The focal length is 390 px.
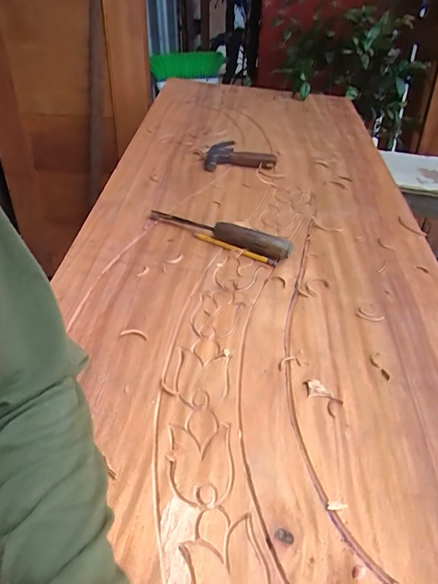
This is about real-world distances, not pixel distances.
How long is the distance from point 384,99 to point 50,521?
1.439 m

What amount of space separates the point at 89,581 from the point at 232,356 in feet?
0.894

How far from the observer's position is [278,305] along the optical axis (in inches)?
21.23

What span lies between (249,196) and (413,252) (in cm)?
30.7

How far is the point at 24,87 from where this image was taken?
1.358 metres

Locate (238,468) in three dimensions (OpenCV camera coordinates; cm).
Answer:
(1.9, 17.1, 37.4)

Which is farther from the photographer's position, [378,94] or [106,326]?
[378,94]

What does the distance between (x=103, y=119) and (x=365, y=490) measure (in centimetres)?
141.1

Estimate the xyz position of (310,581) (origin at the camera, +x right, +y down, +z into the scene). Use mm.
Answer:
(74, 236, 314)

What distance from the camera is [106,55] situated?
1.274m

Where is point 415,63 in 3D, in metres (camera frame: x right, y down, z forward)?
(0.575, -0.670, 1.131)

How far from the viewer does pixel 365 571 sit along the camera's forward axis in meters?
0.322

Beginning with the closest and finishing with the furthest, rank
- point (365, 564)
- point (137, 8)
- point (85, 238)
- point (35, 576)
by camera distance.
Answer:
1. point (35, 576)
2. point (365, 564)
3. point (85, 238)
4. point (137, 8)

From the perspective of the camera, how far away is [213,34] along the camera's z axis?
1.744 metres

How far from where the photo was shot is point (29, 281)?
0.974 ft

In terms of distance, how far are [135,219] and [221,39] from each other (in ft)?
5.213

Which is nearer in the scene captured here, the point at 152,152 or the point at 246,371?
the point at 246,371

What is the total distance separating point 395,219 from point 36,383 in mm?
650

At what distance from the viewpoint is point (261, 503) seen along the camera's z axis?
1.159 ft

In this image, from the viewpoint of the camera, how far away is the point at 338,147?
3.005 ft

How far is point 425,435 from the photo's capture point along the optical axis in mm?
415

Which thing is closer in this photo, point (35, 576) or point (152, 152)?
point (35, 576)

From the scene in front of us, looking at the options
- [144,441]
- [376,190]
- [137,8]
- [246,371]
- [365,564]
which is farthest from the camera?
[137,8]
